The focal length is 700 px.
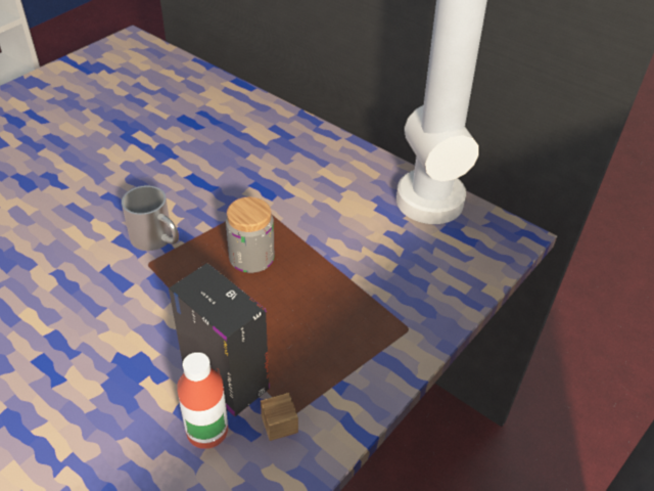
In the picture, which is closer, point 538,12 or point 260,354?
point 260,354

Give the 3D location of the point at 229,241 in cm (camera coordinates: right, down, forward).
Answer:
(-15.0, -0.5, 106.5)

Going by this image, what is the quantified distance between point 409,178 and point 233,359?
1.741ft

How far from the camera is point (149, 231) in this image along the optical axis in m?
1.094

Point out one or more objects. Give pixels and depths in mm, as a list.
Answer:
- box (223, 333): 796 mm
- jar (249, 234): 1033 mm
- bottle (202, 402): 806 mm
- block (279, 416): 870 mm

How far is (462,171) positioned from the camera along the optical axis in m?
1.128

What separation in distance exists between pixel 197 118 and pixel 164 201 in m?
0.354

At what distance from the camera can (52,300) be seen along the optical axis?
1.041 m

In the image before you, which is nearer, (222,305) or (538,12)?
(222,305)

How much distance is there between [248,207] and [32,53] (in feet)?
4.009

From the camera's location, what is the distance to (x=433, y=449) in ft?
5.540

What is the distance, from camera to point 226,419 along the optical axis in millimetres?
876

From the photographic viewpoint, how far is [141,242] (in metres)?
1.110

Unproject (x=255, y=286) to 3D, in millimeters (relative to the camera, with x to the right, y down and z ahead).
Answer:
(-110, 64, 1075)

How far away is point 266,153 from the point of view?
131.5cm

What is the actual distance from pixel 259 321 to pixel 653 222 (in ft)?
6.121

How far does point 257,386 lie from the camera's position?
91.2 cm

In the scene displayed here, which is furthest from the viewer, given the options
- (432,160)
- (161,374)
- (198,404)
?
(432,160)
